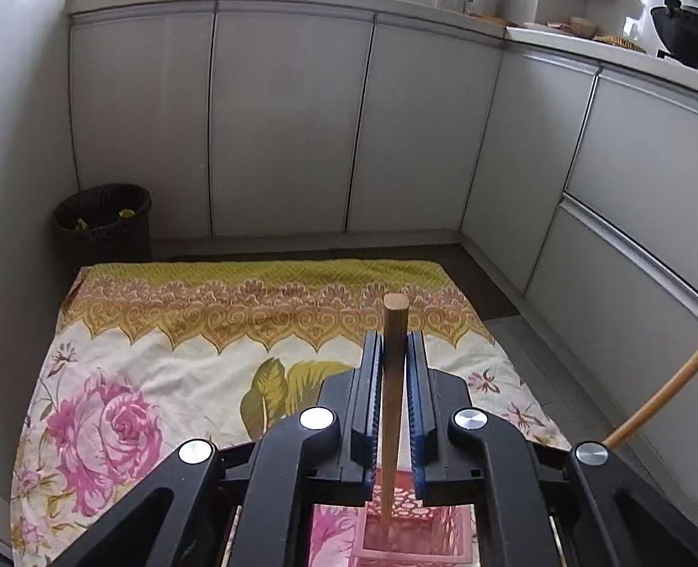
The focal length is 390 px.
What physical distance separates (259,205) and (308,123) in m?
0.266

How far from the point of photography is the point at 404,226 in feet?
4.104

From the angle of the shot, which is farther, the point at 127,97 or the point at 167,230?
the point at 167,230

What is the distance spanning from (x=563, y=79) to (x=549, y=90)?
0.057m

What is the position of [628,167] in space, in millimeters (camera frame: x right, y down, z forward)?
(560, -226, 614)

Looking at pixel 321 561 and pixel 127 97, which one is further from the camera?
pixel 127 97

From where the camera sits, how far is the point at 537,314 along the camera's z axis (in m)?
0.988

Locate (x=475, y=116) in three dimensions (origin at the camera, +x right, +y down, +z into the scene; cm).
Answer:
(37.3, -50.1, 105.2)

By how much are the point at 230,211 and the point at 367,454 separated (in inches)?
41.87

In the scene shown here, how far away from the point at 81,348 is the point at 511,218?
1.046 meters

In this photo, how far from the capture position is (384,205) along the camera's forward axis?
117.9cm

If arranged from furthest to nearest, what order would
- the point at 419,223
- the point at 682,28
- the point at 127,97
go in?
the point at 419,223 > the point at 127,97 > the point at 682,28

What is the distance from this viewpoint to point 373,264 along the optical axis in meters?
0.636

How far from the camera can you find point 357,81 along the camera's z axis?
918 mm

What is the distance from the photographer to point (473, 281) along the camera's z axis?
1.203m

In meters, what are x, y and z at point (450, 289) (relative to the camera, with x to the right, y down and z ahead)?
(0.164, 0.011, 0.617)

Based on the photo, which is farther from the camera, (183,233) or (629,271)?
(183,233)

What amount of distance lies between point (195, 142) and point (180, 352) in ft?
2.196

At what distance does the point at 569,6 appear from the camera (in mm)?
1039

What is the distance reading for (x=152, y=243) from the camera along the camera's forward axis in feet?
3.421

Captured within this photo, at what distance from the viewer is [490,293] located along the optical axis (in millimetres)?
1163

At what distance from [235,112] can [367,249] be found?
0.599m

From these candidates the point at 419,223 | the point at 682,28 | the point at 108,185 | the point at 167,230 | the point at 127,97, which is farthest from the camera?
the point at 419,223
